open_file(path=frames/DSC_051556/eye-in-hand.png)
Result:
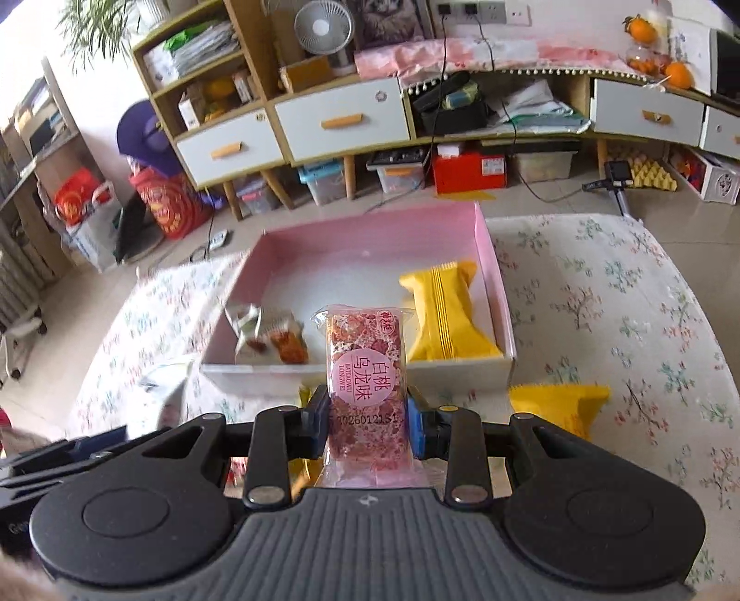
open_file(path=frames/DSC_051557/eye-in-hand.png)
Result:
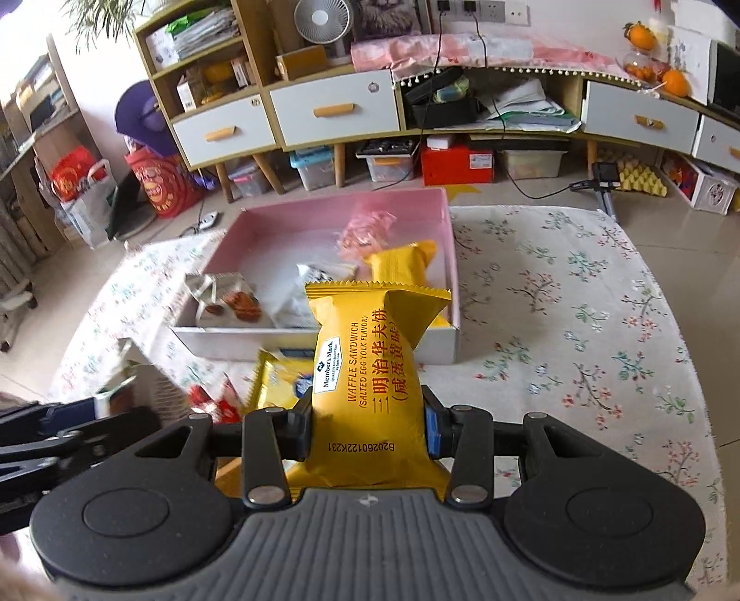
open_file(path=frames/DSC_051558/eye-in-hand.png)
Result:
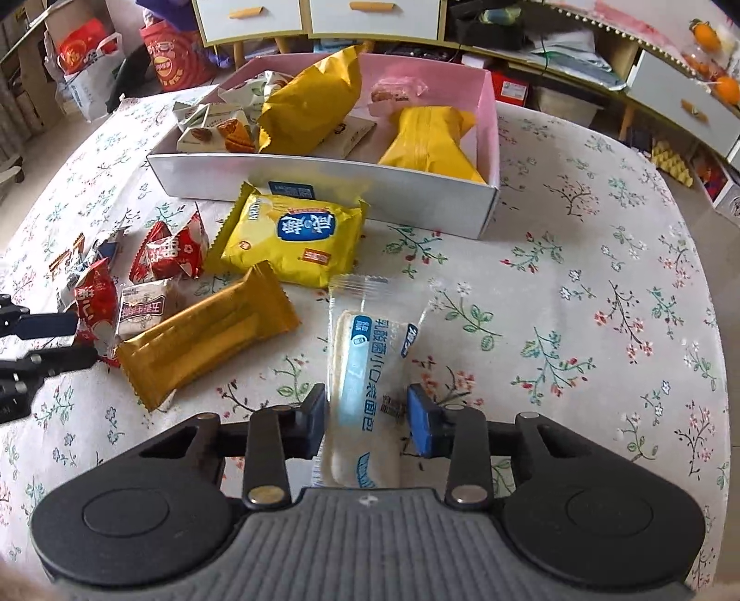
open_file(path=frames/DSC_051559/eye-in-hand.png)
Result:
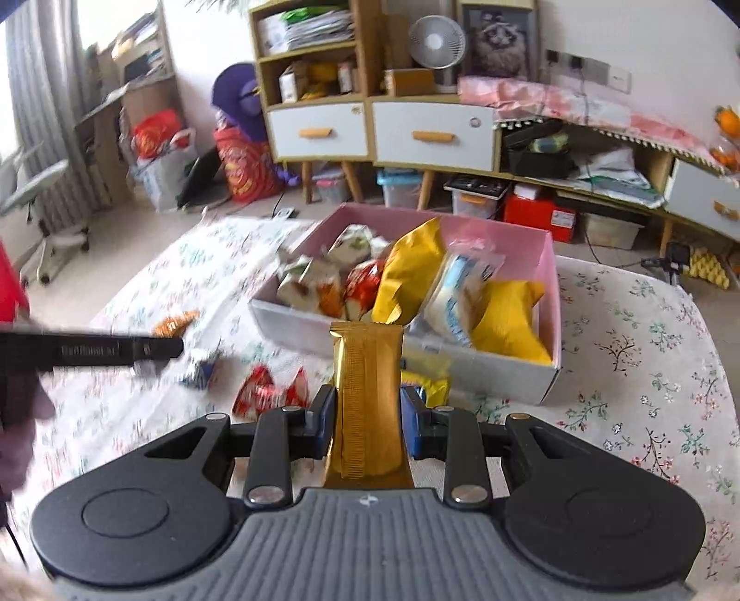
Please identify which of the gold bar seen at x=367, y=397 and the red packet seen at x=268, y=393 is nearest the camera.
gold bar
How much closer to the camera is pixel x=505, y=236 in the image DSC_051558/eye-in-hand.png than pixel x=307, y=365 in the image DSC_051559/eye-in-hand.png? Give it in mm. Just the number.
74
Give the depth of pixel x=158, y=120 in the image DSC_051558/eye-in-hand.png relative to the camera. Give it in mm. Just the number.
316
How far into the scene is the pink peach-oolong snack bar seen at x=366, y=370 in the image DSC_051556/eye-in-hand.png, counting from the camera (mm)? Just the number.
127
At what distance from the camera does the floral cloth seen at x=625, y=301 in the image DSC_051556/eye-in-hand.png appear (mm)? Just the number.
256
